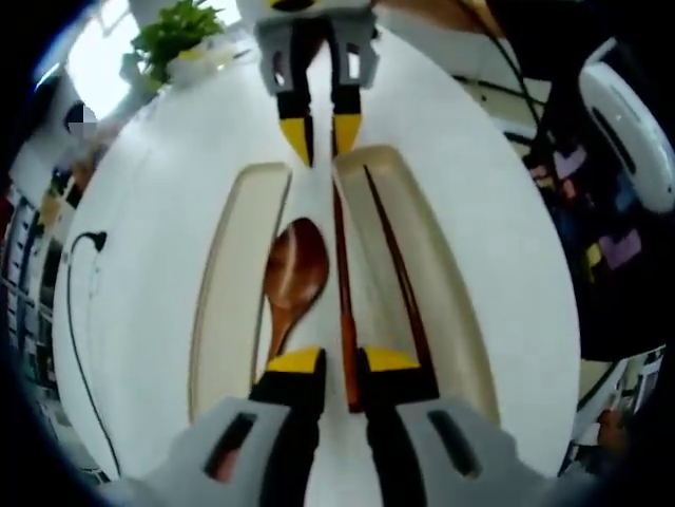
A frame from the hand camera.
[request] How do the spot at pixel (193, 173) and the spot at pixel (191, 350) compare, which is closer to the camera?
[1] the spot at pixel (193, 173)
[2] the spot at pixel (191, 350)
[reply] 2
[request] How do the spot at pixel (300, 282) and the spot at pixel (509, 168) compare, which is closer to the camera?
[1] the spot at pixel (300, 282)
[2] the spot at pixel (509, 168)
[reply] 1
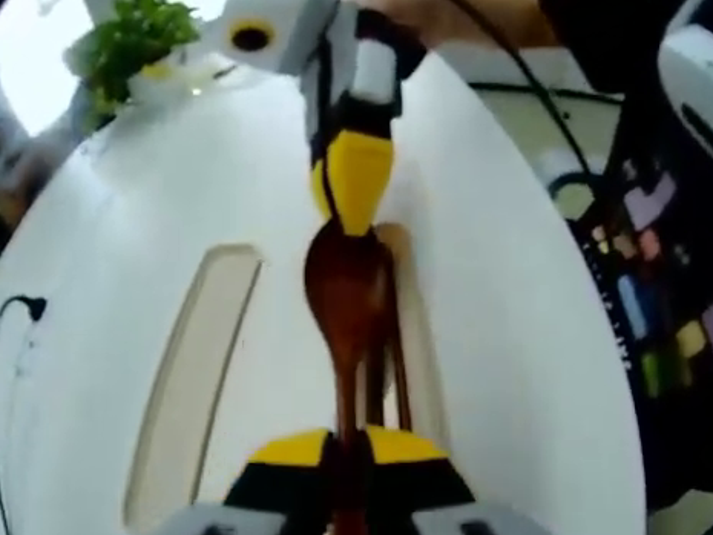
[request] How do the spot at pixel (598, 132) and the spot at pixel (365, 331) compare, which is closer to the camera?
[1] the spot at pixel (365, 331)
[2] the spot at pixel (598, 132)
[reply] 1
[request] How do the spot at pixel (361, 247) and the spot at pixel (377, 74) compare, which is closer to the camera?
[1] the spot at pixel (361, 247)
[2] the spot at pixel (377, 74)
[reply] 2
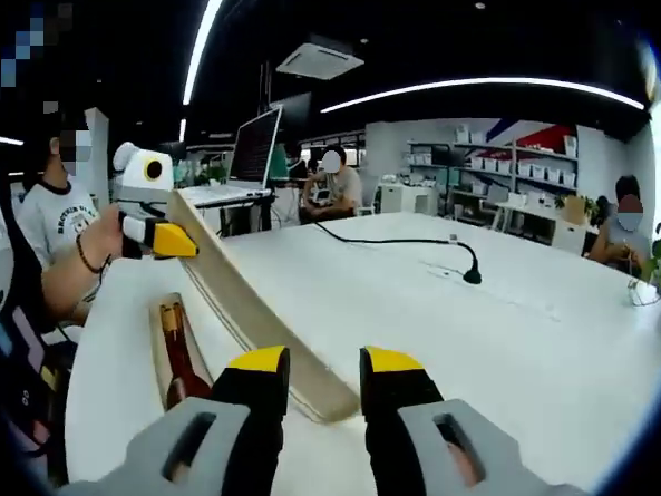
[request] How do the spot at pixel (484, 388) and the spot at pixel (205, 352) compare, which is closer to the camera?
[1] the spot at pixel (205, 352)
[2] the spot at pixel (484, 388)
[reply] 2
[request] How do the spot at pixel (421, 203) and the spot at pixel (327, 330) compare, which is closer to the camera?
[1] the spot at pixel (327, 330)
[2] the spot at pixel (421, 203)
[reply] 1
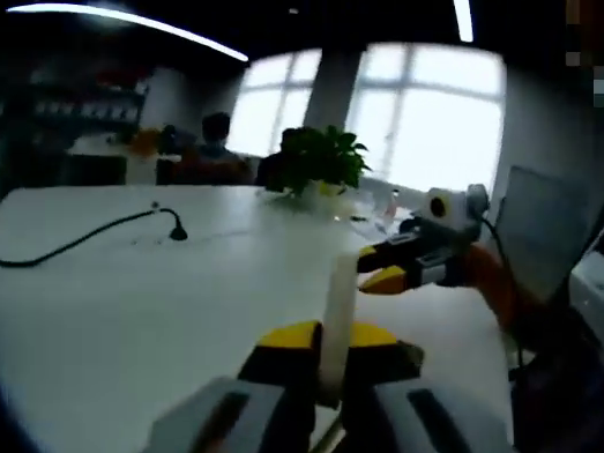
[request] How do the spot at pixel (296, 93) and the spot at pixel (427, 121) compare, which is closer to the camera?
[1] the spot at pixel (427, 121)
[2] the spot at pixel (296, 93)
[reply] 1
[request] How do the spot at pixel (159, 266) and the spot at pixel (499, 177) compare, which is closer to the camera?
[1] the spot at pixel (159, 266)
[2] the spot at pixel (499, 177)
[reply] 1
